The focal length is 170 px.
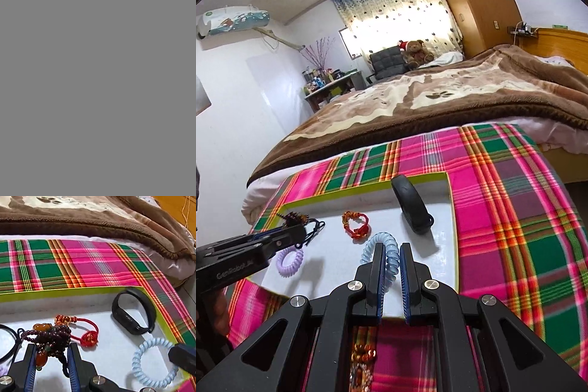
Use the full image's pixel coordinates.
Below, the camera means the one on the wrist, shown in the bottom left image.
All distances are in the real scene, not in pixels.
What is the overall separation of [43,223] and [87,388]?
42.4 cm

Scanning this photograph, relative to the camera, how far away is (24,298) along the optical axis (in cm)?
16.7

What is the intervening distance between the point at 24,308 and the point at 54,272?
9.1 centimetres

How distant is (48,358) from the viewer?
0.15 metres

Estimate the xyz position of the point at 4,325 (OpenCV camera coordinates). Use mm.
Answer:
(-100, 34, 155)

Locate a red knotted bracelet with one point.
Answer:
(82,330)

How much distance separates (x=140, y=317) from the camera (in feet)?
0.83

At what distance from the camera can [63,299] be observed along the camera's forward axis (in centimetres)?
19.4

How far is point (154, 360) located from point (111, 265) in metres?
0.19

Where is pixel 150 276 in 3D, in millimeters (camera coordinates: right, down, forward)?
(115, -39, 349)

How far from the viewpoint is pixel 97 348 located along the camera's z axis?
0.19 metres

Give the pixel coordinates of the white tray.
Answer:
(0,300)

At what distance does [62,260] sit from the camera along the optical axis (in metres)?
0.28

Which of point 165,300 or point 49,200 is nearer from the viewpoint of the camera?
point 165,300

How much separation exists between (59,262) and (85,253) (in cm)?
6.5

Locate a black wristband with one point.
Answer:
(133, 314)

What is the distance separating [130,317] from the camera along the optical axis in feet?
0.73

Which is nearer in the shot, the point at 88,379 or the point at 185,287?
the point at 88,379

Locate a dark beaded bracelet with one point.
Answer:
(52, 337)

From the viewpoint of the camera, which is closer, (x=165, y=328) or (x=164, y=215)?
(x=165, y=328)

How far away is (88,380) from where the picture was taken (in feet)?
0.26

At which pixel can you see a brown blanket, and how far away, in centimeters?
(13, 200), 56.1 centimeters
